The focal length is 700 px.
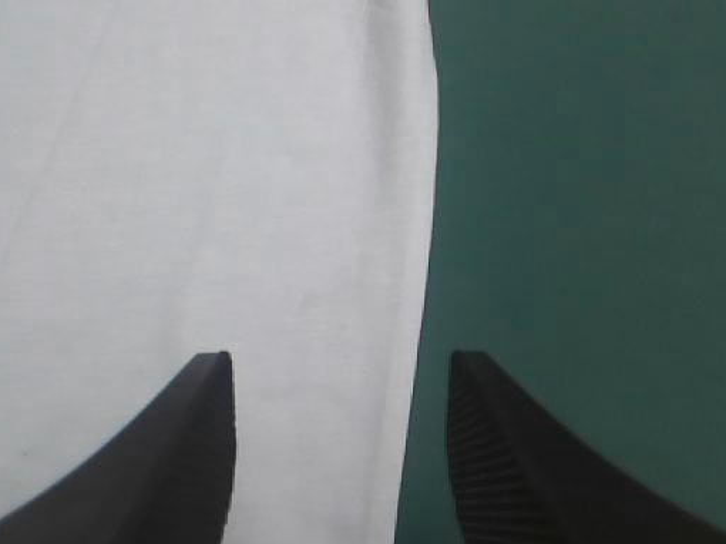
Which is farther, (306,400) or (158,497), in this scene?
(306,400)

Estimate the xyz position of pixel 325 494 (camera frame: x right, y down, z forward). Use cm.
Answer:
(-1.2, 7.2, 23.5)

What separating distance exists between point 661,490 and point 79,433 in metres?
0.19

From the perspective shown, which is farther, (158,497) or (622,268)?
(622,268)

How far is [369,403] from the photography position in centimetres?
24.5

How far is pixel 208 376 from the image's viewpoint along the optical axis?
0.11m

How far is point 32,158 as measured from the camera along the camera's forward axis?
0.28 metres

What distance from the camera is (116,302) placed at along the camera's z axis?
26.1 centimetres

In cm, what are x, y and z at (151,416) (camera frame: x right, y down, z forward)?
(-2.9, 1.9, 9.6)

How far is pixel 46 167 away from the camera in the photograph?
0.930ft

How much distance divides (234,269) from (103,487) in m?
0.19

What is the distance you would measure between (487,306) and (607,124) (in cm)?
9.5

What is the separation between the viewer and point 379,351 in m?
0.25

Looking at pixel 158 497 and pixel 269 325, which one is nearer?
pixel 158 497

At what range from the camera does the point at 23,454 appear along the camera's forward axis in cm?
24.2

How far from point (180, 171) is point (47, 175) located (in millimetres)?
55

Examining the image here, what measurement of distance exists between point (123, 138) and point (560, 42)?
0.630 feet

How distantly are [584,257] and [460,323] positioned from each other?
54 mm

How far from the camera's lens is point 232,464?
121mm

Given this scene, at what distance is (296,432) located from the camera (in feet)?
0.78

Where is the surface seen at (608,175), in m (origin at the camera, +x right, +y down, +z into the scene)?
(0.096, -0.038, 0.279)
